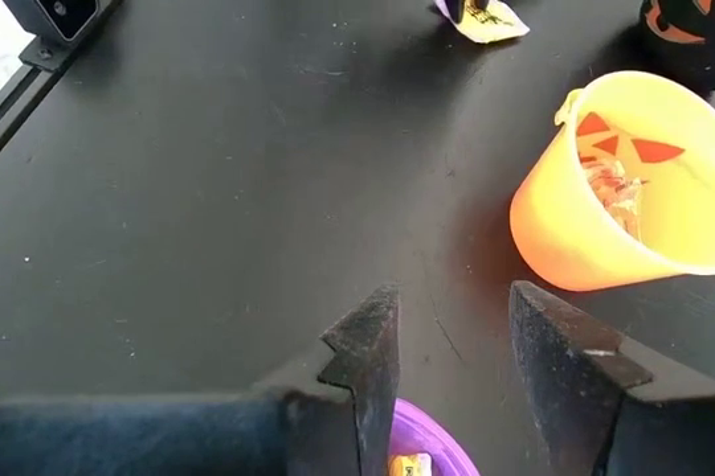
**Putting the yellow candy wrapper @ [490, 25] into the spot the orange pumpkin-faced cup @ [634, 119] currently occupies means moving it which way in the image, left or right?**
right

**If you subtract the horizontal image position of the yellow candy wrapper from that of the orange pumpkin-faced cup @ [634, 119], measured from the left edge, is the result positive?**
yes

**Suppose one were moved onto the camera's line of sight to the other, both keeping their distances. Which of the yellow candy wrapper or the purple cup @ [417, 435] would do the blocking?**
the purple cup

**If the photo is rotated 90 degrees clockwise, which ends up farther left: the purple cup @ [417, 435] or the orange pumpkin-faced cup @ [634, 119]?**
the purple cup

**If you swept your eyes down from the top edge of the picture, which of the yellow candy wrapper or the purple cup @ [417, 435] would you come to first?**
the yellow candy wrapper

